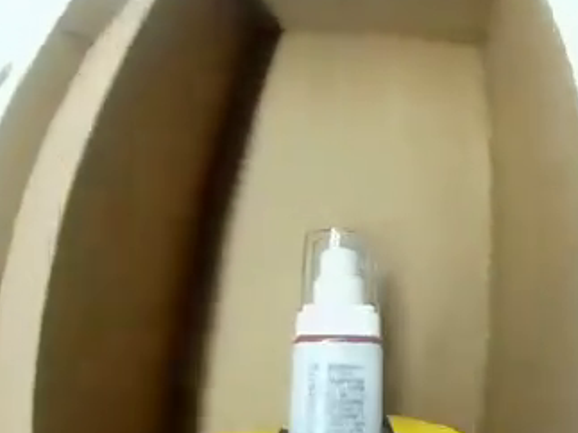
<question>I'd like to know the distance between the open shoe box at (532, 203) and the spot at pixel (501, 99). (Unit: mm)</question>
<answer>Roughly 68 millimeters.</answer>
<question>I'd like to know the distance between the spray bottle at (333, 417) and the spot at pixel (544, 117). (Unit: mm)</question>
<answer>Roughly 125 millimeters.</answer>
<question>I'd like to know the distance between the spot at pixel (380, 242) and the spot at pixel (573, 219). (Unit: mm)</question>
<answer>Roughly 94 millimeters.</answer>
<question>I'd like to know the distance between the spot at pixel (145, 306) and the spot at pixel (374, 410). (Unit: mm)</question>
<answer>Roughly 100 millimeters.</answer>
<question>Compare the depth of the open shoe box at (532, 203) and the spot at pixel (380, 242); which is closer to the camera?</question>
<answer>Pretty sure it's the open shoe box at (532, 203).</answer>
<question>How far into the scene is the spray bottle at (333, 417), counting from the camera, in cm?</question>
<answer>That's 10 centimeters.</answer>
